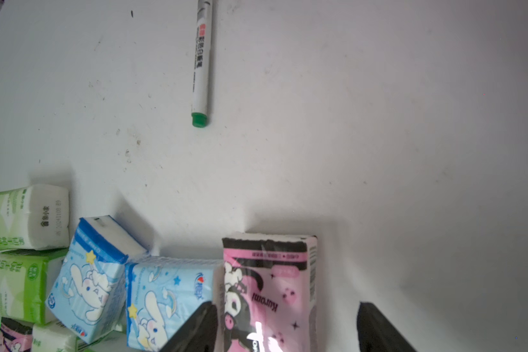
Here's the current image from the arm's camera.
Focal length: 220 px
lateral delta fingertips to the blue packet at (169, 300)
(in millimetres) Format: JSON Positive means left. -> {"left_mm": 69}
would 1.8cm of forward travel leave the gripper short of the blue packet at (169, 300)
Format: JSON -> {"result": true}
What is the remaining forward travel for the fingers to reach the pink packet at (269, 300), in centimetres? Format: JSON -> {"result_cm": 1.0}
